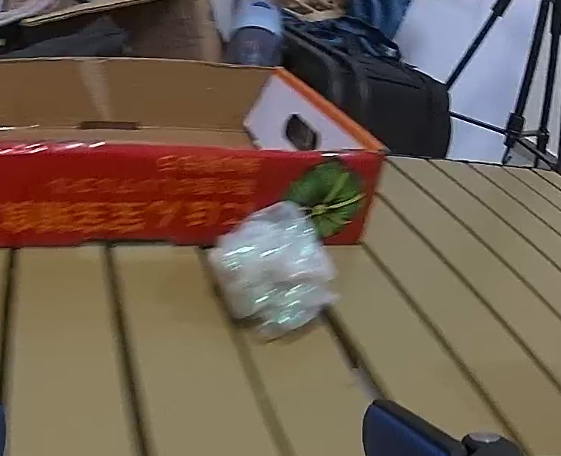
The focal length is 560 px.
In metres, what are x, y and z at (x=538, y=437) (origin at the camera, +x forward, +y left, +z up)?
(0.255, -0.138, -0.104)

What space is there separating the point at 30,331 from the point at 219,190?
141mm

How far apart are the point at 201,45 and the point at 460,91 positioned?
0.849 meters

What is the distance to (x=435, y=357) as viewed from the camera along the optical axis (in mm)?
302

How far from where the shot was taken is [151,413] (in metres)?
0.228

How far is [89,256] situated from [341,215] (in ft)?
0.548

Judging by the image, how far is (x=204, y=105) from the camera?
545 mm

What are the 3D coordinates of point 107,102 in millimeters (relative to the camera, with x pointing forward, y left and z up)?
(511, 162, 122)

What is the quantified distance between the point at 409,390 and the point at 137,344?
0.139 meters

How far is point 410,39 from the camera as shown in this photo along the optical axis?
1.223 m

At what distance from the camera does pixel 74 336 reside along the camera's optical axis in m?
0.260

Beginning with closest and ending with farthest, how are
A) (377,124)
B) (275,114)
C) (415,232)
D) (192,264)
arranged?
(192,264), (415,232), (275,114), (377,124)

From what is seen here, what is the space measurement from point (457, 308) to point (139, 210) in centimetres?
21.1

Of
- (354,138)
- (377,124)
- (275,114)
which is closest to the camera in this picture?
(354,138)

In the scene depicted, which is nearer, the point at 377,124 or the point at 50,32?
the point at 50,32

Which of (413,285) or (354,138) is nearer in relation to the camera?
(413,285)

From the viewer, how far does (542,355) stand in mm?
321

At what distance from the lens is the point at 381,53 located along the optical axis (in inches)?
36.43

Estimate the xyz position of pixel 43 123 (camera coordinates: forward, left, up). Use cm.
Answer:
(49.8, 22.3, 10.4)

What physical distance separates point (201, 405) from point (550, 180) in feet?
1.921

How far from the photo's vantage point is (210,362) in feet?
0.866

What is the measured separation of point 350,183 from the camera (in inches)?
14.48

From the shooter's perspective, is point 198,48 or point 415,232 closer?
point 415,232
